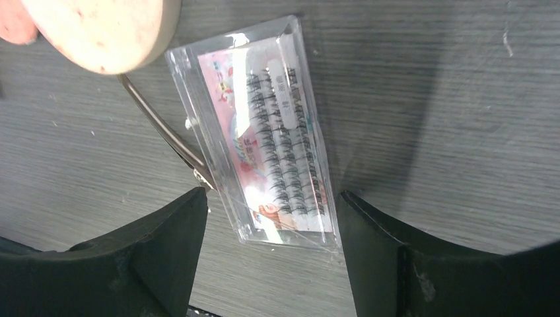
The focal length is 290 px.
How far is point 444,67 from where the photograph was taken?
10.6 centimetres

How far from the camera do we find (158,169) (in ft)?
0.618

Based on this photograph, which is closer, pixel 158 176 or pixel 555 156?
pixel 555 156

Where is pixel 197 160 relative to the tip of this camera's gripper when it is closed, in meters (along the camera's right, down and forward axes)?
(-0.045, -0.019, 0.022)

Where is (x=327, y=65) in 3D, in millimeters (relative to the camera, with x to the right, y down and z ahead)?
(21, -41, 120)

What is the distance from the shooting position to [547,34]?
0.092 meters

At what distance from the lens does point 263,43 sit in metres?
0.122

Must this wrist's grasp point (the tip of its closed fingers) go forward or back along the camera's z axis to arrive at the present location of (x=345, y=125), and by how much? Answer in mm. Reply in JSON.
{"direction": "back", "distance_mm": 19}

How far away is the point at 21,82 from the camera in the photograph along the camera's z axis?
0.189 meters

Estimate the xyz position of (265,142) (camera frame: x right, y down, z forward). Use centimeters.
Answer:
(-0.5, -1.0, 14.5)

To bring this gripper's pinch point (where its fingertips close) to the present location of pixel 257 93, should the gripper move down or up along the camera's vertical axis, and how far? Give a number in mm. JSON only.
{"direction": "up", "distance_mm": 50}

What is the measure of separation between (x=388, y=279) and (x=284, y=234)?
3.75 inches

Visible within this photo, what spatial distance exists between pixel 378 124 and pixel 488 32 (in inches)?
1.92

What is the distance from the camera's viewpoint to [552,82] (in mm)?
98

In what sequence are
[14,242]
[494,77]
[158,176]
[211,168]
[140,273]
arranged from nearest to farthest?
[140,273] < [494,77] < [211,168] < [158,176] < [14,242]

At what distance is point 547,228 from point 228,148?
15.1 centimetres

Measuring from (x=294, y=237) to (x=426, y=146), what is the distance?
90 millimetres

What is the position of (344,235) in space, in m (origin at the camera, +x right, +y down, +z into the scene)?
(0.032, 0.035, 0.135)

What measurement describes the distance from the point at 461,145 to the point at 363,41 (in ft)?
0.195

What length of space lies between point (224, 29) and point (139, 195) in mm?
141

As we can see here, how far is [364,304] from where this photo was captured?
0.105 meters

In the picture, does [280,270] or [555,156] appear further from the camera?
[280,270]

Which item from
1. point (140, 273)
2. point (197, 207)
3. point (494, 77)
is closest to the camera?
point (140, 273)

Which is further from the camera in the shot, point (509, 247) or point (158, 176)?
point (158, 176)

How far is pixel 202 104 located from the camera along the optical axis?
0.148m

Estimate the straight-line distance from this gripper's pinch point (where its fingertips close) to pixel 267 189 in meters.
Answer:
0.011

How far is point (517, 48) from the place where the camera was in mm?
96
